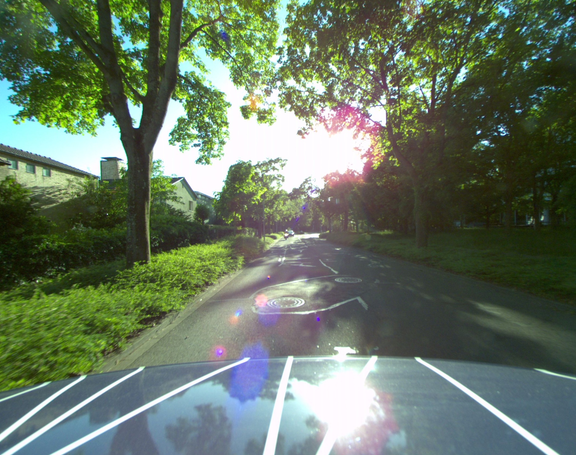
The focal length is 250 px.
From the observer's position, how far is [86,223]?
17.6 metres

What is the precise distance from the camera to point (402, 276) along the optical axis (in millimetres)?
9138

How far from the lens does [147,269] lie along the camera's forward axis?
5902 millimetres

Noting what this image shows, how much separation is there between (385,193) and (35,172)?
28.4 meters

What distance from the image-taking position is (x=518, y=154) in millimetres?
16524

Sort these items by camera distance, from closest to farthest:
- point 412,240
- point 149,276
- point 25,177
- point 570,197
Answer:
point 149,276
point 570,197
point 25,177
point 412,240

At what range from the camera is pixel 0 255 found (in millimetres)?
6685

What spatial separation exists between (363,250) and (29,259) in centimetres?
1686

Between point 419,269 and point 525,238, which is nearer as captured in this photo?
point 419,269

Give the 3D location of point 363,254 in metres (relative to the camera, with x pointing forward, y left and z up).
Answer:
(16.85, -5.22, -1.86)

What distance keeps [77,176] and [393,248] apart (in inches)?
878

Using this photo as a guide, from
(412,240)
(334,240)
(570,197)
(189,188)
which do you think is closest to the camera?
(570,197)

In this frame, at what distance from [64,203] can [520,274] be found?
23.7 m

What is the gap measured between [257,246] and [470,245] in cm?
1352

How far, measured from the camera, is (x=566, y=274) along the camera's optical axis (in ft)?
19.6

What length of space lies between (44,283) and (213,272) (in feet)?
17.3

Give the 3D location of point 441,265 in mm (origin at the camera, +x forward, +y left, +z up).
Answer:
(9093, -5691, -1423)

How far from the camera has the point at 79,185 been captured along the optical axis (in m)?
16.4

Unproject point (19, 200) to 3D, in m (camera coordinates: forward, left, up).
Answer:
(8.09, 8.61, 0.85)

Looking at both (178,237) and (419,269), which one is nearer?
(419,269)

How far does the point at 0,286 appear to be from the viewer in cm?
651

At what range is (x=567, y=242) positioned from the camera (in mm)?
12681

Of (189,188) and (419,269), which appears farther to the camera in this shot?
(189,188)
